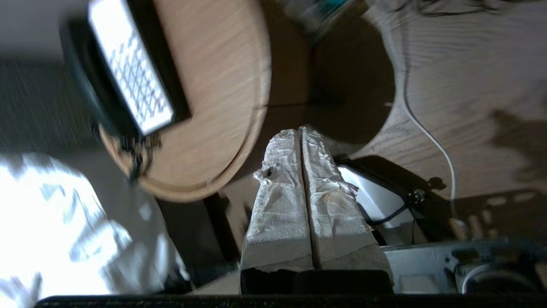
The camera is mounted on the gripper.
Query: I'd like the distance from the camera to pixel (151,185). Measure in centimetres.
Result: Depth: 49.0 centimetres.
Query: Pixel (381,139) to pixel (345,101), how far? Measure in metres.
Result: Best guess: 0.162 metres.
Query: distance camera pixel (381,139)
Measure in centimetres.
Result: Depth: 85.5 centimetres.
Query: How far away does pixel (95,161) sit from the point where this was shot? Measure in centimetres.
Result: 79.0 centimetres or so.
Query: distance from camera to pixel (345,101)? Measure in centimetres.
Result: Roughly 87.9 centimetres from the viewpoint.
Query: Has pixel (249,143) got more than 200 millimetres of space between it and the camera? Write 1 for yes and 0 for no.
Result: 1
